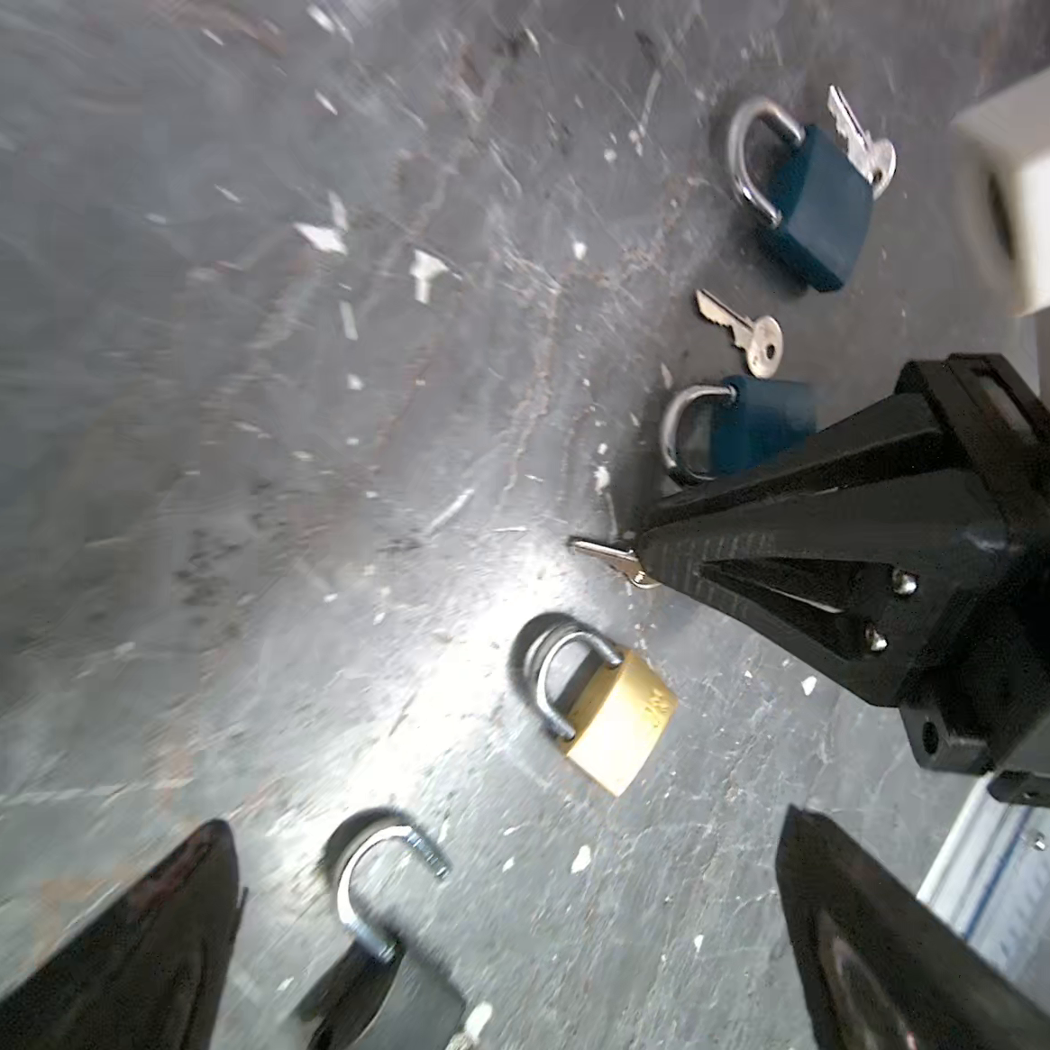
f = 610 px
Q1. If the blue padlock at [766, 411] and the dark lock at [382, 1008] traded places, would the blue padlock at [766, 411] then be on the right or left of the dark lock in the photo?
A1. left

Q2. Should I tell a person facing the camera to turn to their right from the brass padlock at [610, 726] to find the dark lock?
A2. yes

Q3. Were the wrist camera rolled upside down about its lens axis, would the brass padlock at [610, 726] show up to the right or left of the key at [869, 151]?
A3. right

Q4. Moving straight at a fixed speed, which of the key at [869, 151] or the dark lock would take the camera fewer seconds to touch?
A4. the dark lock

Q5. Imagine walking toward the camera from a point far beyond both objects along its line of sight. Which would you reach second, the dark lock or the key at [869, 151]?
A5. the dark lock

